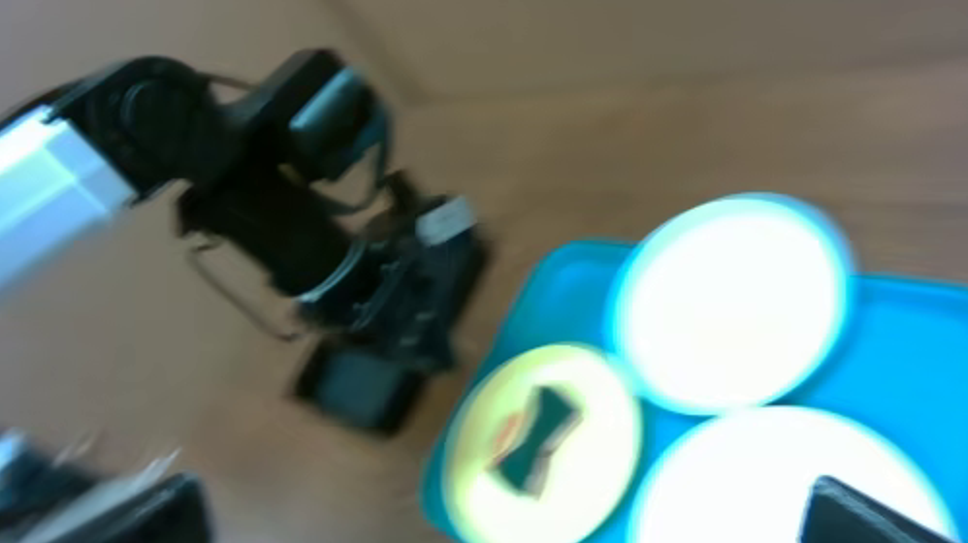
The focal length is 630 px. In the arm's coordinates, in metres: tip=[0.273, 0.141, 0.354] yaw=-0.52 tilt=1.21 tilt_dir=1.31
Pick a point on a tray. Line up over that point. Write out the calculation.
Tray: at (965, 350)
Going straight down, the gripper lands: below the picture
Gap right in the picture ≈ 0.106 m
Gap up in the picture ≈ 0.190 m
Picture right, in the arm's axes = (cos(yaw), sin(yaw)) = (cos(-0.52), sin(-0.52)) = (0.868, -0.497)
Picture up, in the arm's axes = (-sin(yaw), cos(yaw)) = (0.497, 0.868)
Move = gap right * picture right + gap up * picture up = 0.106 * (0.868, -0.497) + 0.190 * (0.497, 0.868) = (0.186, 0.112) m
New position = tip + move = (0.273, 0.141) + (0.186, 0.112) = (0.459, 0.253) m
Distance to move = sqrt(0.186^2 + 0.112^2) = 0.217 m
Lined up before moving (within 0.02 m)? 0.217 >= 0.02, so no
